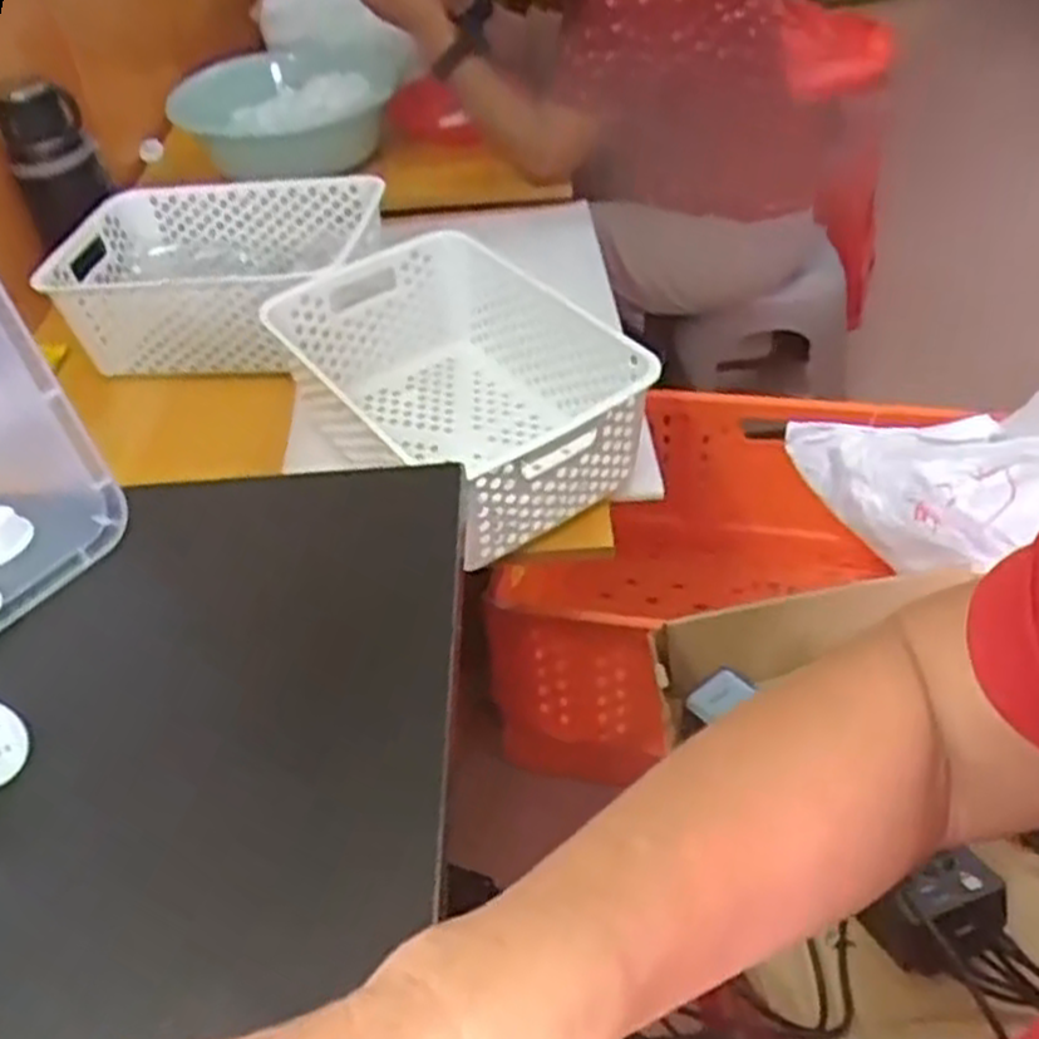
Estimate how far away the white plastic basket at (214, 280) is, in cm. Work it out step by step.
Edge pixels: (30, 278), (348, 260)
Actual size ≈ 32.8 cm
Apparent size = √((348 − 30)² + (278 − 260)²) = 319 px
Focal length ≈ 990 px
Depth = focal length × actual size ÷ apparent size = 990 × 32.8 ÷ 319 = 101.8 cm
